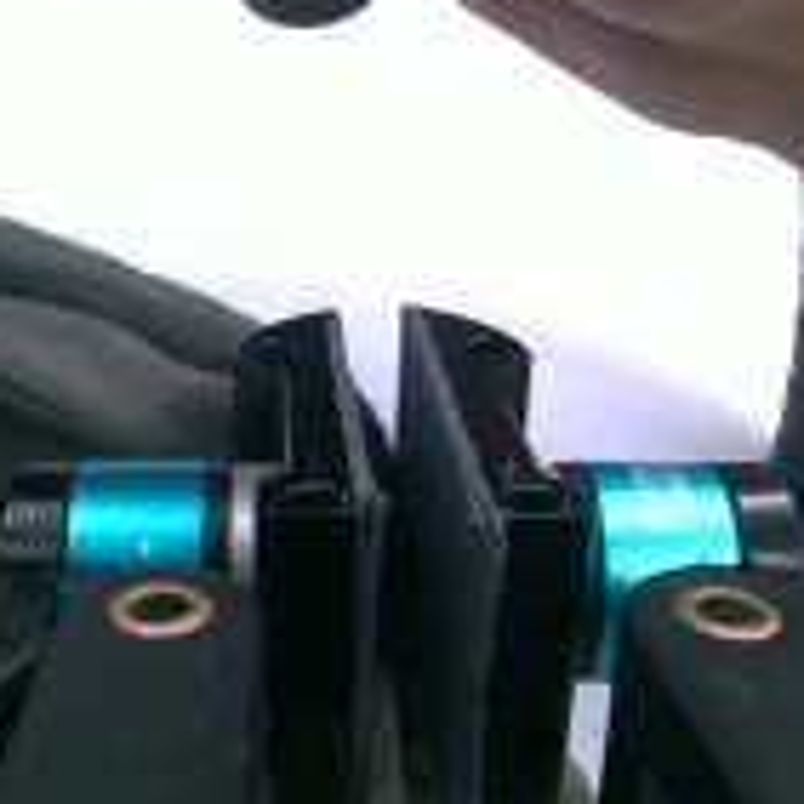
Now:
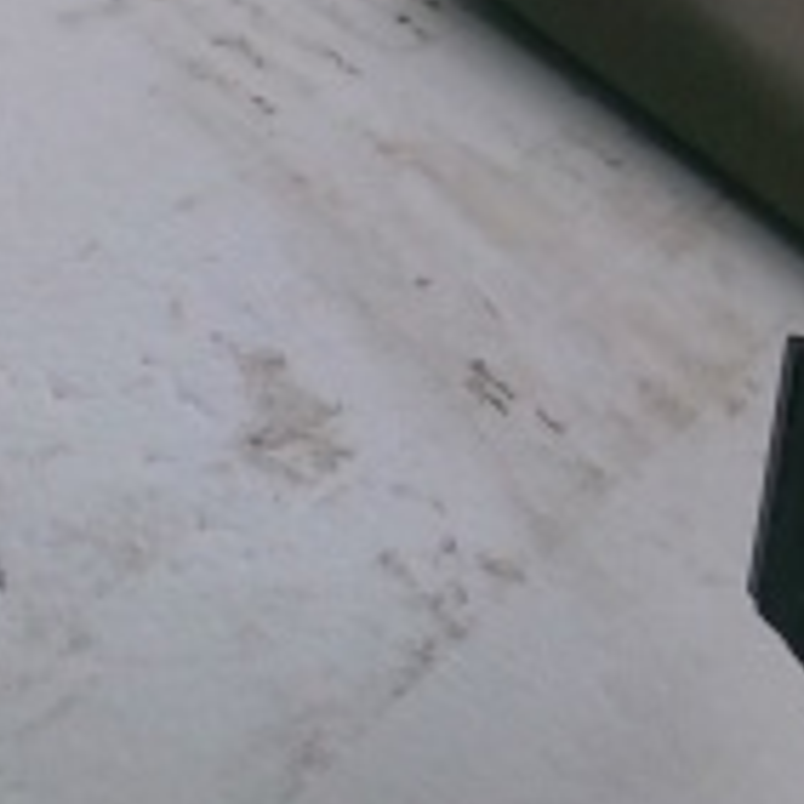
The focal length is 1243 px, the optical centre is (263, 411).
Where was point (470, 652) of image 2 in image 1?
out of view
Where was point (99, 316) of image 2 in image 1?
out of view
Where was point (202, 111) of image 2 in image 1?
out of view
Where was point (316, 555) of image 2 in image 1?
out of view
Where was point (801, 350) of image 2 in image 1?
on the gripper
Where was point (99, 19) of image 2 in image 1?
out of view
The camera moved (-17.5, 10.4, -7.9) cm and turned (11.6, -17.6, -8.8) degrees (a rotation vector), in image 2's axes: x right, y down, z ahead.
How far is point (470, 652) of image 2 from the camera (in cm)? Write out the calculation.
Match in image 1: out of view, so can't triangulate
Depth ≈ 14.5 cm
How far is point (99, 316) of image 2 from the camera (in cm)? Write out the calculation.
Match in image 1: out of view, so can't triangulate
Depth ≈ 16.8 cm
